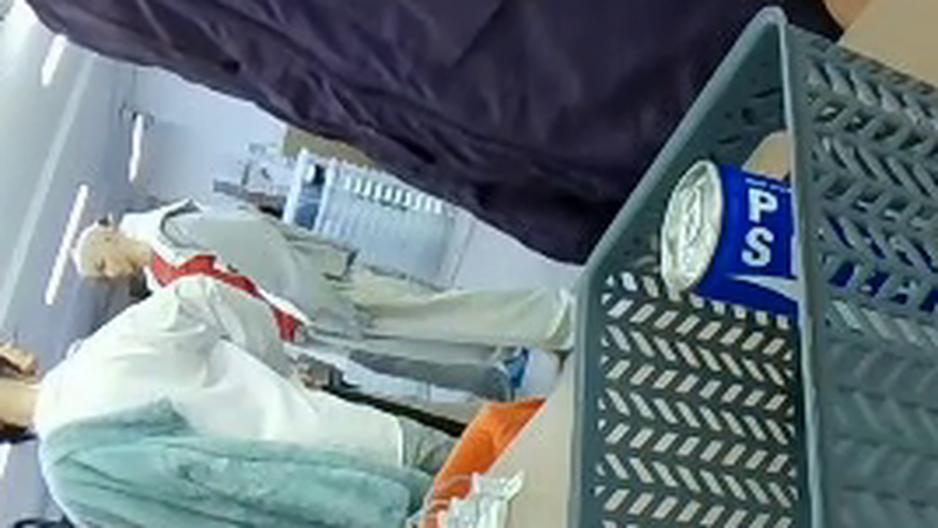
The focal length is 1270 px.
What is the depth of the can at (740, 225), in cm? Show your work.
Real size ~ 5.9 cm
Edges: (723, 303), (752, 173)
Apparent size = sqrt((752 - 723)**2 + (303 - 173)**2) = 133 px
Distance = focal length * real size / apparent size = 1270 * 5.9 / 133 = 56.3 cm
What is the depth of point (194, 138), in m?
4.795
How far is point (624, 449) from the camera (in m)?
0.561
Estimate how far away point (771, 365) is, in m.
0.598
